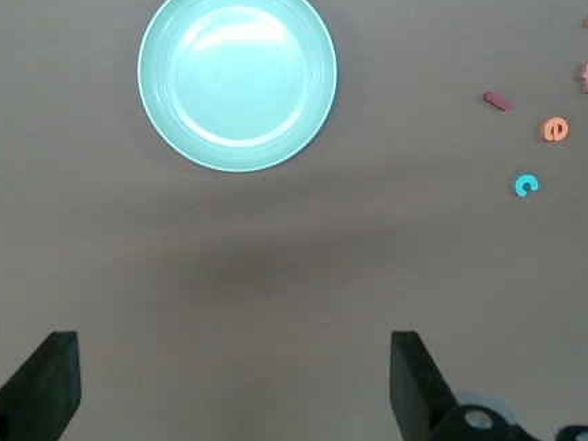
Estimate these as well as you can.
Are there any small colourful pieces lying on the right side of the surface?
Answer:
Yes, several small colourful pieces are scattered there.
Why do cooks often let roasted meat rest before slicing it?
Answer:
Resting helps the meat hold on to its juices when it is cut.
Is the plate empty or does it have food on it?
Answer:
It's empty.
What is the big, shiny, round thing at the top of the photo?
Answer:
It is a light green-blue plate.
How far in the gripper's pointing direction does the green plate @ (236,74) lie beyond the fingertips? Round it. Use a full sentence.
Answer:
Ignoring sideways offset, the green plate @ (236,74) is ahead of the fingertips along the gripper's pointing direction by 39 cm.
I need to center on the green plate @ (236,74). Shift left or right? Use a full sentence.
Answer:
Relative to the gripper, the green plate @ (236,74) is on the left.
